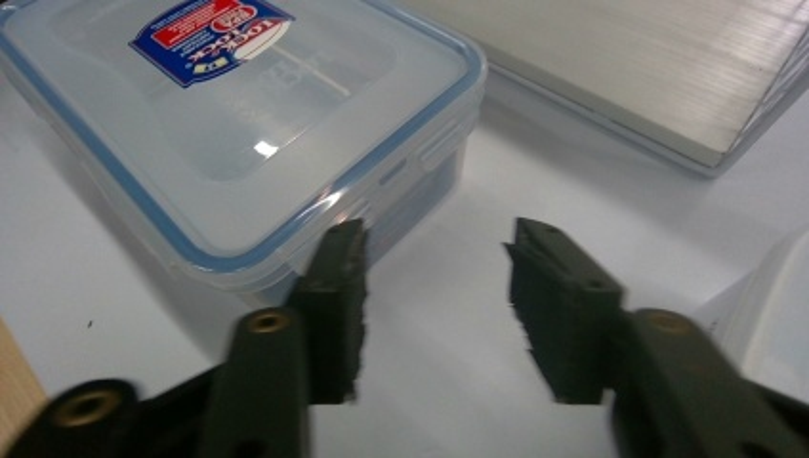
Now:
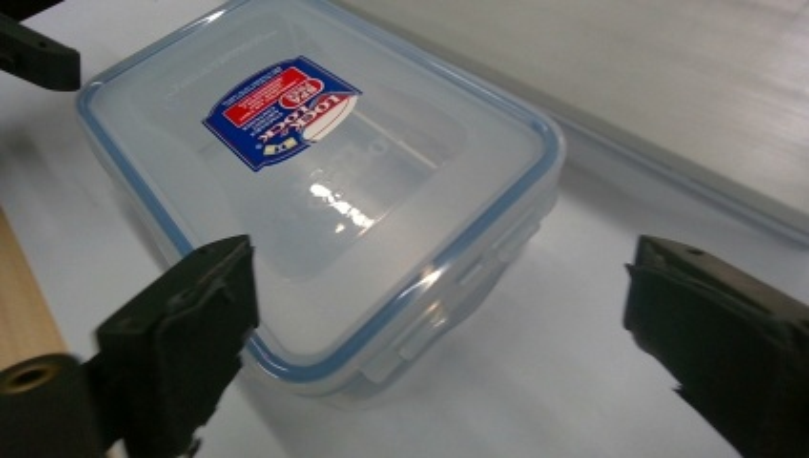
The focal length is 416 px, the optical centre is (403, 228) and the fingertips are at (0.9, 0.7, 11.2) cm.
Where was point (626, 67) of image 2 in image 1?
[556, 19]
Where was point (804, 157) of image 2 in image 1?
[704, 98]
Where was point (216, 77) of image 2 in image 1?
[144, 3]
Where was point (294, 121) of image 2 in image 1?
[226, 42]
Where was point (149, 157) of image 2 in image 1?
[70, 77]
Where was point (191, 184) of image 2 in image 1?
[114, 99]
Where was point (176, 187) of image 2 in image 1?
[98, 103]
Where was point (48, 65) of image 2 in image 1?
out of view
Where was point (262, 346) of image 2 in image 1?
[186, 240]
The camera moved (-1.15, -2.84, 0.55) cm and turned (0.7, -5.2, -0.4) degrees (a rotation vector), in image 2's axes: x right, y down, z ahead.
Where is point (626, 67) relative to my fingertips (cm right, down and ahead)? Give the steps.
Same point in image 1: (556, 19)
Lens distortion: small
Without the rotation = (556, 19) rotated by (-0.7, 5.2, 0.4) degrees = (601, 19)
Disparity in y = 19 - 67 = -48 px
Pixels from centre = 19 - 228 = -209 px
Depth = (focal length * move down - pixels from centre * move ahead) / disparity = (416 * (-2.84) - (-209) * 0.55) / (-48) = (-1181.44 - (-114.95)) / (-48) = -1066.49 / (-48) = 22.2 cm
Right of the camera ~ 12.1 cm
Down from the camera ~ -8.6 cm
Offset = (right, down, depth) - fingertips = (12.1, -8.6, 22.2) - (0.9, 0.7, 11.2) = (11.2, -9.3, 11.0) cm
Would the fingertips close on that exact spot? no
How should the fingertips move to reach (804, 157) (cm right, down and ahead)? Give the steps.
Same point in image 1: (704, 98)
Lens distortion: small
Without the rotation = (704, 98) rotated by (-0.7, 5.2, 0.4) degrees = (765, 96)
Disparity in y = 96 - 157 = -61 px
Pixels from centre = 96 - 228 = -132 px
Depth = (focal length * move down - pixels from centre * move ahead) / disparity = (416 * (-2.84) - (-132) * 0.55) / (-61) = (-1181.44 - (-72.6)) / (-61) = -1108.84 / (-61) = 18.2 cm
Right of the camera ~ 17.7 cm
Down from the camera ~ -3.1 cm
Offset = (right, down, depth) - fingertips = (17.7, -3.1, 18.2) - (0.9, 0.7, 11.2) = (16.8, -3.8, 7.0) cm
Would the fingertips close on that exact spot? no
